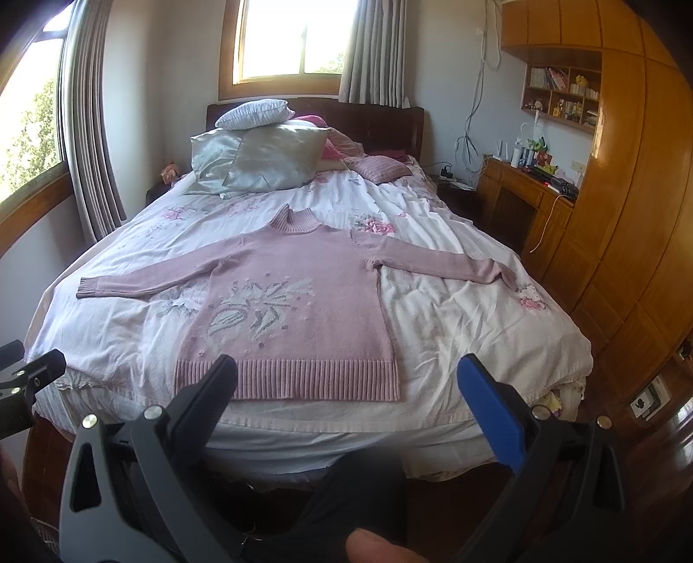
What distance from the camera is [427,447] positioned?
1.519ft

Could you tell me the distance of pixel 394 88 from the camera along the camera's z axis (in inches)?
66.46

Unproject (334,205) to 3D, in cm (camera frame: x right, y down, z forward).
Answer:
(-5.6, -31.5, 106.8)

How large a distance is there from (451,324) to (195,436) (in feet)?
1.920

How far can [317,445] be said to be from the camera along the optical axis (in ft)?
1.377

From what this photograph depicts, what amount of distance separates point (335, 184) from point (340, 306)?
0.860 metres

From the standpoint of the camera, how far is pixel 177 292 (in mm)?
599

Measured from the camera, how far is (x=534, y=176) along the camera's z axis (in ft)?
5.490

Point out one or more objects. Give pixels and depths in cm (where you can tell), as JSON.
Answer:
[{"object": "pink knitted sweater", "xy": [295, 303], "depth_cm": 60.2}, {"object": "wooden wardrobe", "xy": [628, 217]}]

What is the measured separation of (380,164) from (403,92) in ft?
2.982

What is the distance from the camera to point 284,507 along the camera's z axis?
0.648 metres

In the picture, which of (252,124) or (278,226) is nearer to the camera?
(278,226)

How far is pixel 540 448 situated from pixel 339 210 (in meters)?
1.035

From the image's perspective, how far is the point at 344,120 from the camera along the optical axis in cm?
183.0

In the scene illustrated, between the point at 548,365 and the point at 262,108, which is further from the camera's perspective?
the point at 262,108

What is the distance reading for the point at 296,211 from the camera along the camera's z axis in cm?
93.9

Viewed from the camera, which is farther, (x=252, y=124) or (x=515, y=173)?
(x=515, y=173)

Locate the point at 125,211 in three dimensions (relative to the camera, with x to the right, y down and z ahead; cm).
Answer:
(-162.3, -51.7, 138.2)
